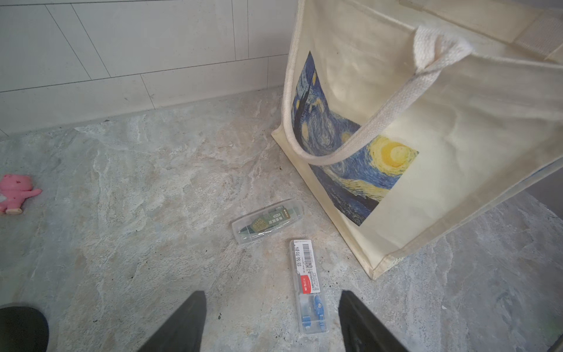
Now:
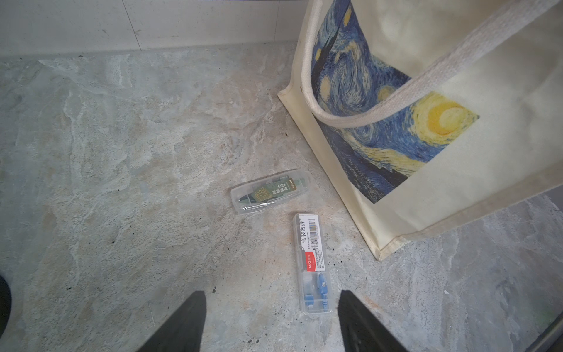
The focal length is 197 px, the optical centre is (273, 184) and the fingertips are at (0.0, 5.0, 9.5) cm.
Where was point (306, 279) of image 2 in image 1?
[303, 301]
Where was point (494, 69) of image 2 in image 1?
[418, 118]
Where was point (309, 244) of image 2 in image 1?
[304, 268]
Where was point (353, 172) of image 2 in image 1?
[337, 199]
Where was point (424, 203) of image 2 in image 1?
[398, 224]
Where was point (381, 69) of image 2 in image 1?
[339, 120]
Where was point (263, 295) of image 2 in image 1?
[264, 319]
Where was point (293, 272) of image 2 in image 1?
[291, 296]
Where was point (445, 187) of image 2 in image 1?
[410, 209]
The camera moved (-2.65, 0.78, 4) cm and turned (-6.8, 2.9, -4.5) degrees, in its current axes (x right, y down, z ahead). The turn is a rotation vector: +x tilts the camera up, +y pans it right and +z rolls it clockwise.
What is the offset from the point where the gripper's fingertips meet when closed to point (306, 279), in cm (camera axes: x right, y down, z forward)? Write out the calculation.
In image 1: (303, 301)
Lens distortion: small
Corrected for the turn = (303, 301) rotated by (6.8, -2.9, 4.5) degrees = (284, 272)
Disparity in x = 284 - 306 = -22 px
Pixels from centre = 284 - 273 = 11 px
Depth = (focal length * move right - pixels from centre * move ahead) / disparity = (197 * (-2.65) - 11 * 4) / (-22) = (-522.05 - 44) / (-22) = -566.05 / (-22) = 25.7 cm
Right of the camera ≈ 4.4 cm
Down from the camera ≈ 11.6 cm
From the fingertips = (right, down, depth) - fingertips = (4.4, 11.6, 25.7) - (0.0, 5.0, 9.5) = (4.4, 6.6, 16.2) cm
Would the fingertips close on that exact spot? no
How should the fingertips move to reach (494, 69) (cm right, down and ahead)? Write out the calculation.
In image 1: (418, 118)
Lens distortion: small
Corrected for the turn = (418, 118) rotated by (6.8, -2.9, 4.5) degrees = (415, 105)
Disparity in x = 415 - 494 = -79 px
Pixels from centre = 415 - 273 = 142 px
Depth = (focal length * move right - pixels from centre * move ahead) / disparity = (197 * (-2.65) - 142 * 4) / (-79) = (-522.05 - 568) / (-79) = -1090.05 / (-79) = 13.8 cm
Right of the camera ≈ 15.5 cm
Down from the camera ≈ -7.5 cm
From the fingertips = (right, down, depth) - fingertips = (15.5, -7.5, 13.8) - (0.0, 5.0, 9.5) = (15.5, -12.5, 4.3) cm
Would the fingertips close on that exact spot? no
